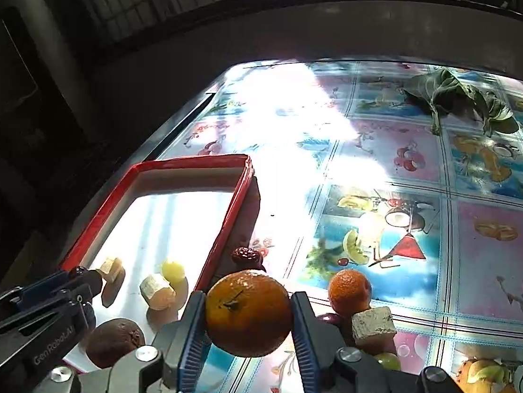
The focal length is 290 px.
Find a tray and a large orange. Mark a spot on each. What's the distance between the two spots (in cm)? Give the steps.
Tray: pixel (231, 212), depth ≈ 28.9 cm
Large orange: pixel (247, 313), depth ≈ 10.4 cm
Offset in the image plane ≈ 4.9 cm
Depth offset = 28.9 − 10.4 = 18.5 cm
Distance = √(offset in the image plane² + depth offset²) = √(4.9² + 18.5²) = 19.1 cm
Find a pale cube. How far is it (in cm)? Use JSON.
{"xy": [373, 324], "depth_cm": 17.4}
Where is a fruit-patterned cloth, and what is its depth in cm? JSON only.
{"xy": [485, 246], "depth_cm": 20.2}
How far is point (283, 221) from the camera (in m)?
0.298
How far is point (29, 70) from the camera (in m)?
1.217
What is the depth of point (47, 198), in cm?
142.9
